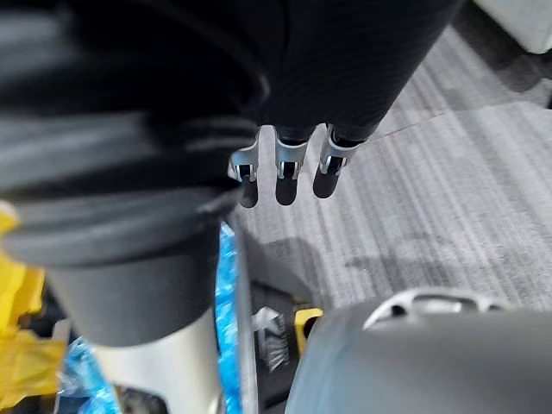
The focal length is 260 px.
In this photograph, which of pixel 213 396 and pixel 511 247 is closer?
pixel 213 396

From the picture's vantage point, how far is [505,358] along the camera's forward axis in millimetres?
93

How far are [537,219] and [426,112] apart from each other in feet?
1.016

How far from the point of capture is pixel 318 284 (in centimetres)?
56.2

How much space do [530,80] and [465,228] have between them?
0.361m

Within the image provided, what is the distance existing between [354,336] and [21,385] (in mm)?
396

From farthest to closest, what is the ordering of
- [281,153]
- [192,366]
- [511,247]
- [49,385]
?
1. [511,247]
2. [49,385]
3. [281,153]
4. [192,366]

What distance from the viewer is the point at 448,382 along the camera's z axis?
9.6cm

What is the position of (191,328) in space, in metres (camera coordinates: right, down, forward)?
(-0.017, 0.025, 0.060)

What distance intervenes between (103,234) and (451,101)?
0.751 m

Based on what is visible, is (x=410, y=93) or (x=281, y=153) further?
(x=410, y=93)

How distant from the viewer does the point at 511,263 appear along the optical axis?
447 mm

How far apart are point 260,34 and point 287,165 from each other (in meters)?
0.104

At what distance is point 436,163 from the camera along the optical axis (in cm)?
55.4

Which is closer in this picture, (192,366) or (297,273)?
(192,366)

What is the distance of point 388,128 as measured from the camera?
628 millimetres

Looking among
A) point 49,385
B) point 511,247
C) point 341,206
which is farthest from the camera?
point 341,206

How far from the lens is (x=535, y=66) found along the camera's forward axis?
0.539 m

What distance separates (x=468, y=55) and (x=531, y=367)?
78.3 cm

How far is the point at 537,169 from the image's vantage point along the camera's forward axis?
0.478 metres

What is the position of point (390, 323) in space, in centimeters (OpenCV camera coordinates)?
(6.3, 5.5, 13.5)

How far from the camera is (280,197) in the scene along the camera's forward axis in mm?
177

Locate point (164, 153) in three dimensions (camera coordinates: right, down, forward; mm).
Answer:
(-19, -12, 46)
